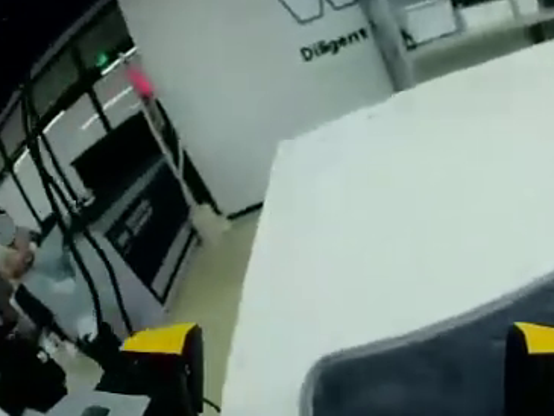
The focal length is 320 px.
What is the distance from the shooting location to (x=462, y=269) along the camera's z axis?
0.23m

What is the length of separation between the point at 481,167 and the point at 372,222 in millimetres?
149

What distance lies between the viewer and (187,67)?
219.8cm

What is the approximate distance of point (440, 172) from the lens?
36.2 cm

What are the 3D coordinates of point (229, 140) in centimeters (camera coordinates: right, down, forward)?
(-36.9, -50.4, 242.7)

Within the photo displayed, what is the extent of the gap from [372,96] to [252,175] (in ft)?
3.63

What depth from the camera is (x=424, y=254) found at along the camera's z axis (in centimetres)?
26.7

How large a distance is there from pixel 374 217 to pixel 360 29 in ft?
7.32

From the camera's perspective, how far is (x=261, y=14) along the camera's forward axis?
2087mm

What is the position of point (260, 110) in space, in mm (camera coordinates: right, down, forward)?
(-142, -725, 2361)

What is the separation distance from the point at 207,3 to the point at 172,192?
54.98 inches

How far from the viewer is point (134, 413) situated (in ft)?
0.23

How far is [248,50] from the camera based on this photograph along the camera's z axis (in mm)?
2190

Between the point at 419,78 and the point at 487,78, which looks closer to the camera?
the point at 487,78

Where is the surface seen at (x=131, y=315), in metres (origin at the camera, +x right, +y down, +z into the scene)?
(-0.882, 0.622, 1.708)

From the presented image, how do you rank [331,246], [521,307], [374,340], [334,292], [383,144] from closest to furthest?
[521,307], [374,340], [334,292], [331,246], [383,144]

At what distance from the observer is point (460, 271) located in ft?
0.74

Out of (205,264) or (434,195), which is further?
(205,264)

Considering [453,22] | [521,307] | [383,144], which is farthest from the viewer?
[453,22]

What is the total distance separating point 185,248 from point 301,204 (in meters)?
1.90

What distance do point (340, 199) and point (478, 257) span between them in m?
0.23

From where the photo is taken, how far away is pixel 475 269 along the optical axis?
0.22 metres

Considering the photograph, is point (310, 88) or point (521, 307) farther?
point (310, 88)
